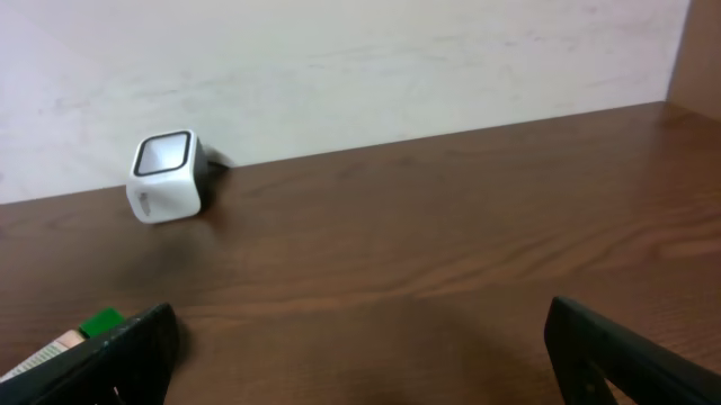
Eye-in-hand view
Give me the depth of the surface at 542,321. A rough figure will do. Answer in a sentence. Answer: It's roughly 27 cm from the lens.
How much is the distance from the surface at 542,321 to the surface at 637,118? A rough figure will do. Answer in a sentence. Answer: I'd say 45 cm.
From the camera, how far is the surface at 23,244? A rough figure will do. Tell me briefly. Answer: About 50 cm.
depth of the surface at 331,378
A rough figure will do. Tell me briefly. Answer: About 26 cm.
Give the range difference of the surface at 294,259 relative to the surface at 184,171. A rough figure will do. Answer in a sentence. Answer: I'd say -8 cm.
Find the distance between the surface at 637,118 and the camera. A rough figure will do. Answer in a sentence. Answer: That's 54 cm.
